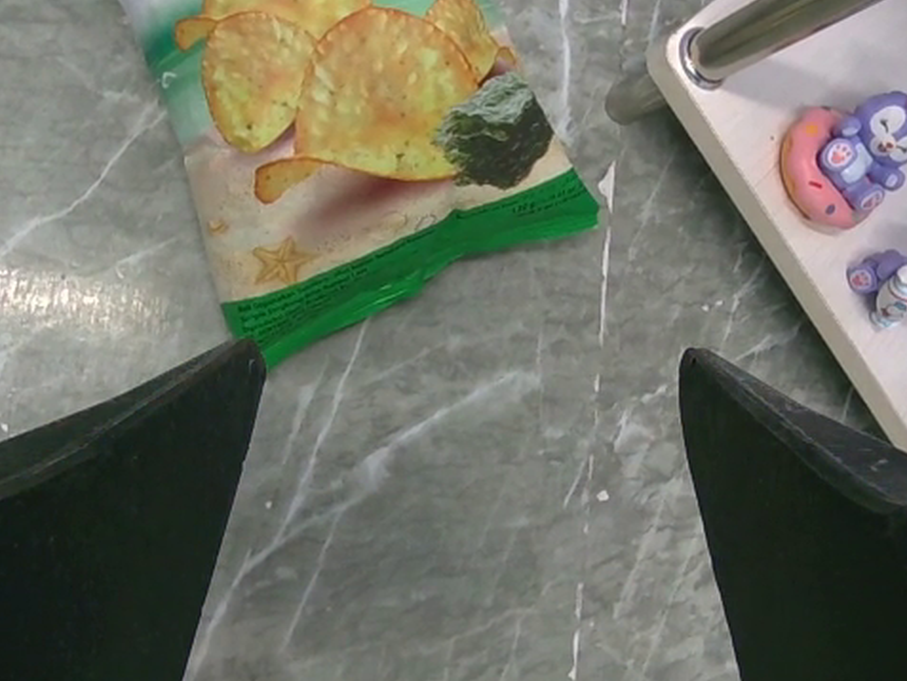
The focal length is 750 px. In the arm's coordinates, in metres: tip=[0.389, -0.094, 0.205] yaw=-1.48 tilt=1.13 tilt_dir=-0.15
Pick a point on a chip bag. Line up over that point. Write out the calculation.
Chip bag: pixel (369, 141)
Where the gripper would land: (278, 387)
Gap right in the picture ≈ 0.012 m
Gap up in the picture ≈ 0.086 m
Picture right, in the arm's axes = (cos(yaw), sin(yaw)) = (cos(-1.48), sin(-1.48)) = (0.091, -0.996)
Picture up, in the arm's axes = (-sin(yaw), cos(yaw)) = (0.996, 0.091)
Move = gap right * picture right + gap up * picture up = 0.012 * (0.091, -0.996) + 0.086 * (0.996, 0.091) = (0.087, -0.004) m
Goal = tip + move = (0.389, -0.094) + (0.087, -0.004) = (0.476, -0.098) m
Distance to move = sqrt(0.087^2 + (-0.004)^2) = 0.087 m
Already lined up (within 0.02 m)? 0.087 >= 0.02, so no
